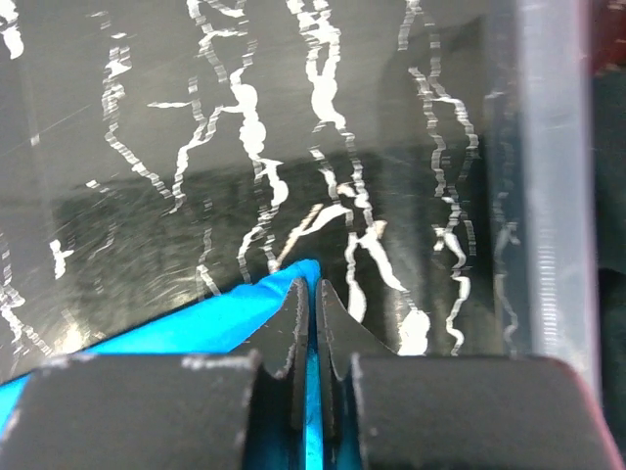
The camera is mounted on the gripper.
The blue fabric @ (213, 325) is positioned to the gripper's left.
